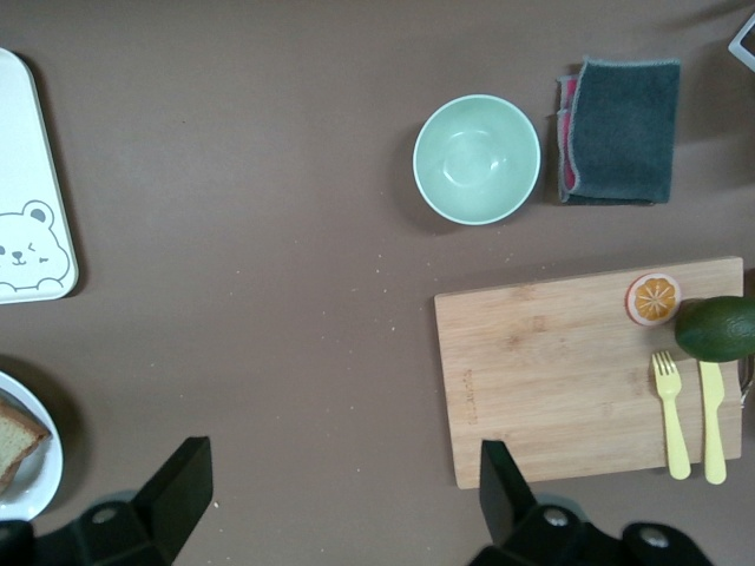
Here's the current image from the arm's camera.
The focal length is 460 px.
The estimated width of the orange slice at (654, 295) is 2.3 inches.
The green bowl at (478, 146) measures 4.7 inches across.
